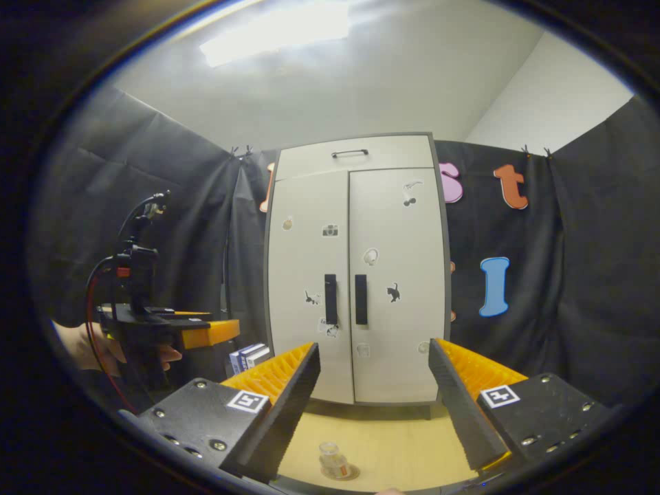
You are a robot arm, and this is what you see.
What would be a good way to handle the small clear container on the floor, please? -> Grip it gently and keep it upright
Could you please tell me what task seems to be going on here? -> Possibly opening the cabinet doors
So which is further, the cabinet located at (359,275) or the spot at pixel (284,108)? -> The spot at pixel (284,108).
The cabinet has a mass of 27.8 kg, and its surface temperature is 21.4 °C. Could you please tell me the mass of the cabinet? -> The cabinet has a mass of 27.8 kg.
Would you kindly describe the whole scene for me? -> A pale two-door cabinet with a drawer on top stands in front of black curtains, with colourful letter shapes hanging on the right. Black and orange gripper jaws reach in from the bottom, and another gripper device is held by a hand on the left. A small clear container sits on the light wooden surface in front, and a bright light shines overhead.
